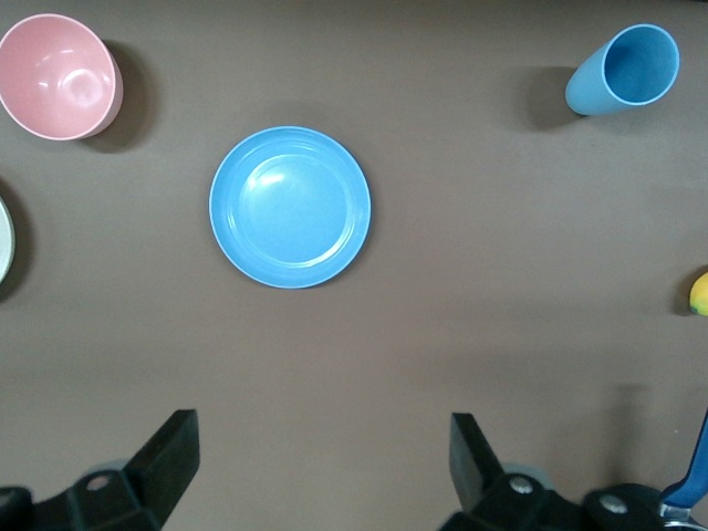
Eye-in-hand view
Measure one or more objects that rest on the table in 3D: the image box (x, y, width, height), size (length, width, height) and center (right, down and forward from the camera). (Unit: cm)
1. blue cup: [565, 24, 114, 91], [8.5, 8.0, 8.8], [29.6, -21.6, 48.5] cm
2. blue plate: [209, 126, 162, 163], [19.4, 19.3, 2.1], [-7.9, -7.1, 54.1] cm

